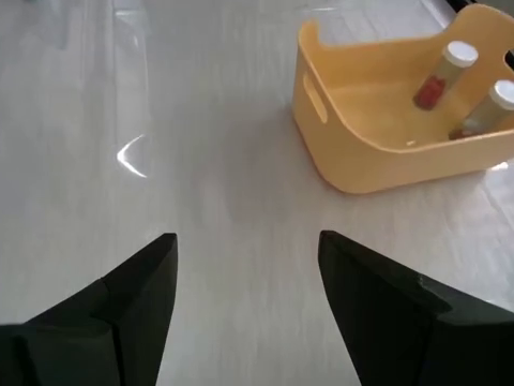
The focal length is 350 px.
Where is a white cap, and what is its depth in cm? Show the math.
Location: (462, 55)
Endpoints: (446, 45), (474, 61)
Apparent span = √((474 − 446)² + (61 − 45)²) = 32 px
Actual span ≈ 2.6 cm
Depth = focal length × actual span ÷ apparent span = 350 × 2.6 ÷ 32 = 28.4 cm
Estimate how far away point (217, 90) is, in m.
0.343
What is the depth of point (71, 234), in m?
0.256
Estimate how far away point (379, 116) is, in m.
0.336
